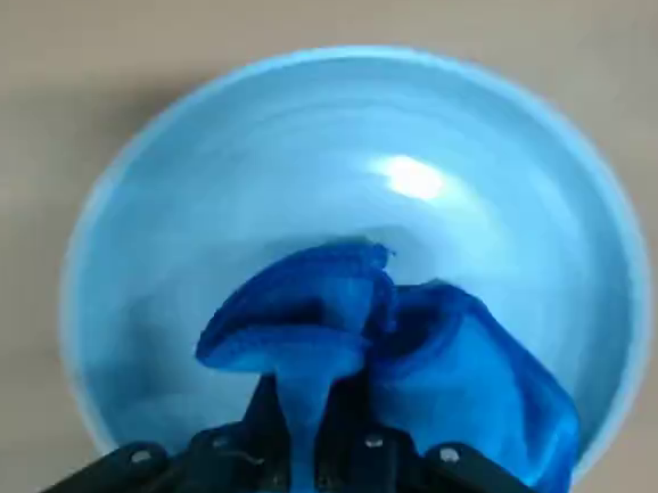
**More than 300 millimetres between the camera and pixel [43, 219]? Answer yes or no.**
no

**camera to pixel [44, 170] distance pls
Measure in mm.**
It's 161 millimetres away.

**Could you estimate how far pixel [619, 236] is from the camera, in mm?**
The camera is 139 millimetres from pixel [619, 236].

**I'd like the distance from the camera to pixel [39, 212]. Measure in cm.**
16.5 centimetres or so.

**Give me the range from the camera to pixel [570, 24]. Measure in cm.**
Roughly 14.5 centimetres from the viewpoint.

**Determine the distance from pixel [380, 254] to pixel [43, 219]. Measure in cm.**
I get 12.6 centimetres.

